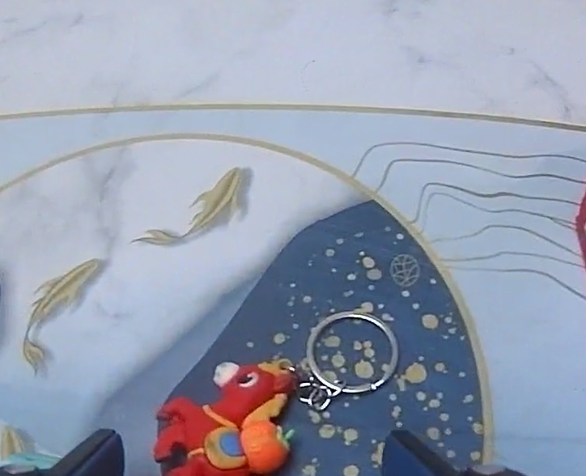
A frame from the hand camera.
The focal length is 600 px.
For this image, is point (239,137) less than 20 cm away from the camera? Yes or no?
No.

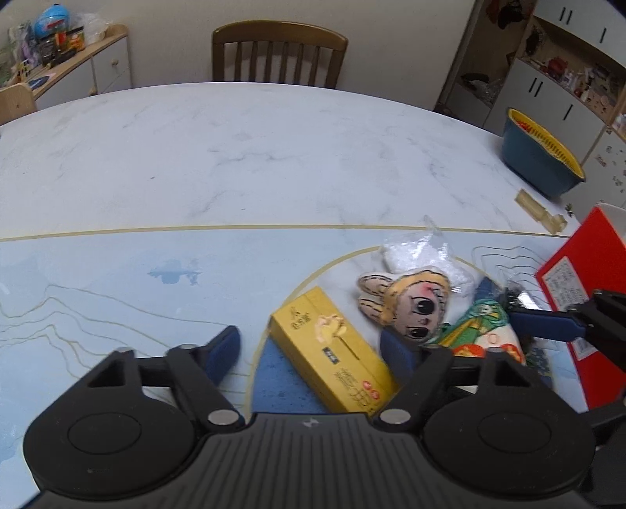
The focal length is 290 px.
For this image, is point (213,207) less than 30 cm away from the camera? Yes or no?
Yes.

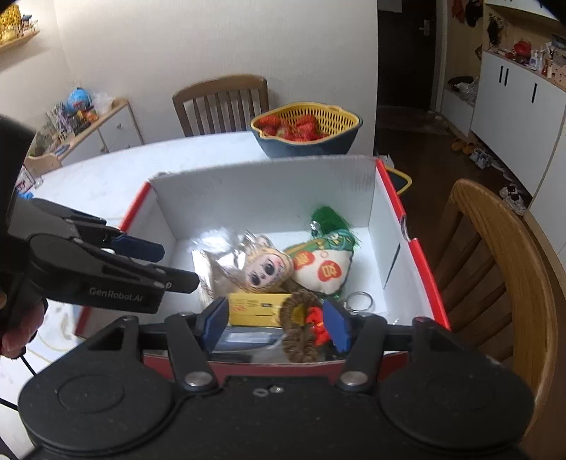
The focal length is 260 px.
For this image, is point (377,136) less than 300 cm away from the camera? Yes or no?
Yes.

